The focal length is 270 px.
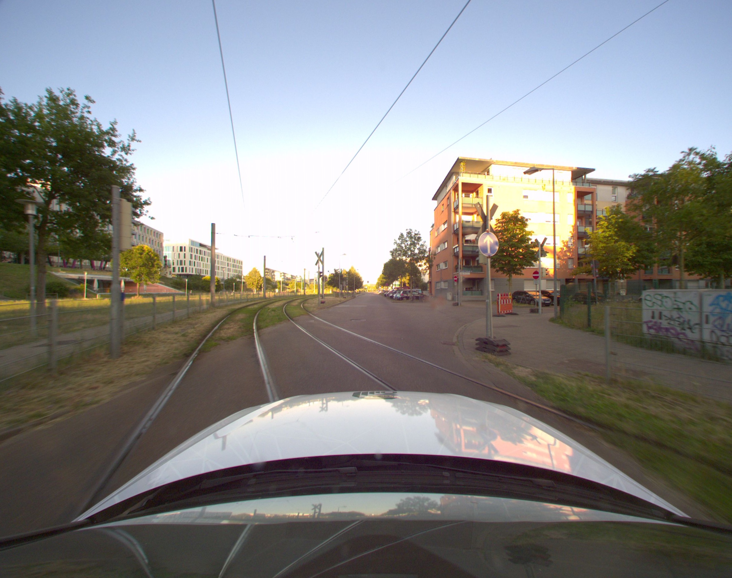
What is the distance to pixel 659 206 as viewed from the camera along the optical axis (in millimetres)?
9645

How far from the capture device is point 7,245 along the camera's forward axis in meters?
53.7

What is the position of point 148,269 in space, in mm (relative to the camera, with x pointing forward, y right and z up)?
(48651, -39636, 3228)

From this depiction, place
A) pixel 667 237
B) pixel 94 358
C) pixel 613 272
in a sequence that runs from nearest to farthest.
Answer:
pixel 94 358, pixel 667 237, pixel 613 272

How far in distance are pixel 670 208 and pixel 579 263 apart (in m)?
35.1

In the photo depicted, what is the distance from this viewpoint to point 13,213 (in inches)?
427

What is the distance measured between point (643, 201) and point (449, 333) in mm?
8058

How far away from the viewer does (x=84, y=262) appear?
15297 mm

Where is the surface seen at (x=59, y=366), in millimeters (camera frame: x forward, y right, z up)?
(4711, -5356, -1344)

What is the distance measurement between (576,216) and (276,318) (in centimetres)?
3934

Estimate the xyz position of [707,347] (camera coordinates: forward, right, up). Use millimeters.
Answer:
(5755, 7077, -1244)

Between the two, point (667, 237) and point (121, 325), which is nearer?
point (121, 325)

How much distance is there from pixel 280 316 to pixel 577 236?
3856 centimetres

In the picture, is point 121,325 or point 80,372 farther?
point 121,325

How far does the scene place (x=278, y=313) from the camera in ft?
48.7

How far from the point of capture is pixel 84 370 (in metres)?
4.95

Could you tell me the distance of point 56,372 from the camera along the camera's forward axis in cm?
457

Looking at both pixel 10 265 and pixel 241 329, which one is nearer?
pixel 241 329

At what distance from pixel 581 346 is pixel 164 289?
97430 millimetres

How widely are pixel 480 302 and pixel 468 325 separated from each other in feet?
64.7

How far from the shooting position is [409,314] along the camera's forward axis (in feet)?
53.4

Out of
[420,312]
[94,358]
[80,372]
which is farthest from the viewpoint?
[420,312]

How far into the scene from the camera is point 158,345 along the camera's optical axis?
7.32m
